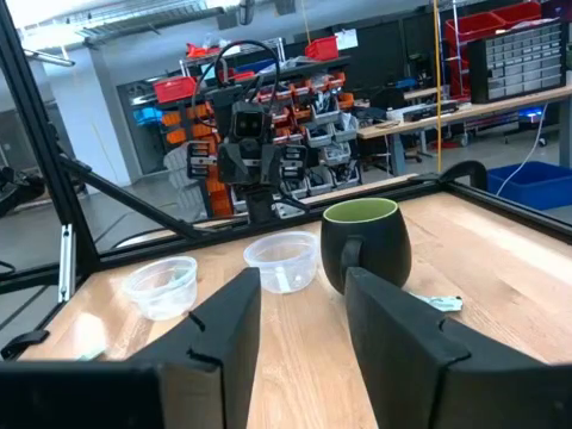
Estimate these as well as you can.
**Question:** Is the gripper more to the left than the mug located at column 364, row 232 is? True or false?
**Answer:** True.

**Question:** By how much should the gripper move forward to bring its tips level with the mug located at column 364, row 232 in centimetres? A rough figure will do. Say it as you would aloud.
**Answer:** Twenty-five centimetres.

